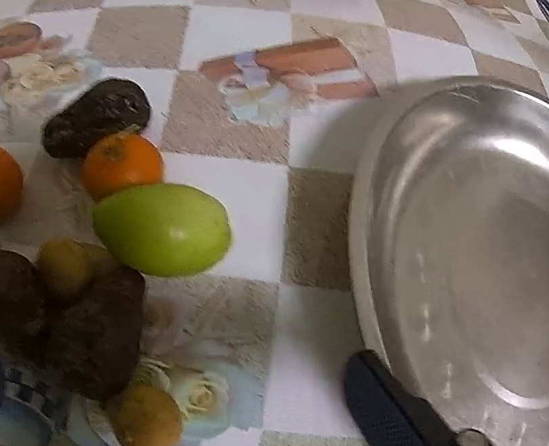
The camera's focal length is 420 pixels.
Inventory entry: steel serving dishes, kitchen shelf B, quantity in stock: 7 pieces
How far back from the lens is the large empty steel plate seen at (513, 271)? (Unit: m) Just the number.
0.196

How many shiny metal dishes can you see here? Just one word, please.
One

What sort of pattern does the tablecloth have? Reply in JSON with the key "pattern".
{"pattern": "checks with flowers"}

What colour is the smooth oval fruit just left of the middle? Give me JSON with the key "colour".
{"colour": "green"}

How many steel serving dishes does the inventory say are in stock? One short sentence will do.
The inventory lists 7 pieces in stock.

